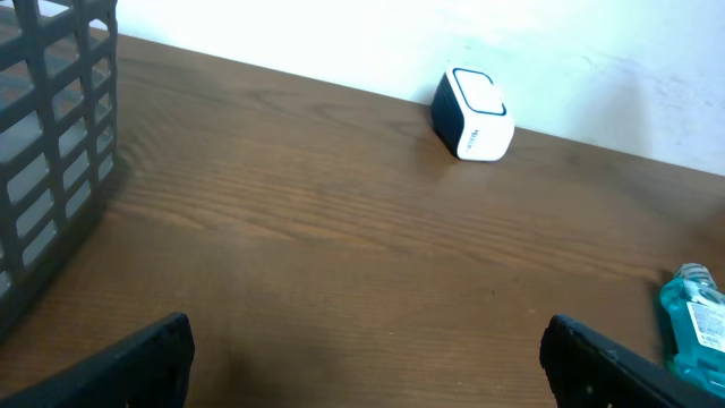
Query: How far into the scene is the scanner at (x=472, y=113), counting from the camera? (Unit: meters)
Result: 0.472 m
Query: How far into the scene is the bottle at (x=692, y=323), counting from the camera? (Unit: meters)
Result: 0.324 m
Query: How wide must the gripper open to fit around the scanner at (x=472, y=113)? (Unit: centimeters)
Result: 12.0 cm
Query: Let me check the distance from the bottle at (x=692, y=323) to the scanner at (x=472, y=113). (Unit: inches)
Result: 12.1 in
